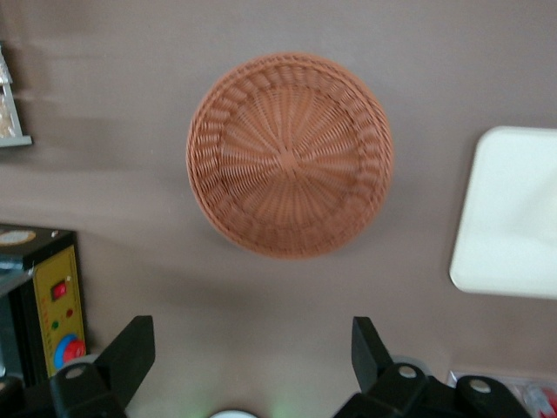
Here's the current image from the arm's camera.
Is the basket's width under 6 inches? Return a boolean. false
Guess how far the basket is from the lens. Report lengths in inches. Close to 20.4 inches.
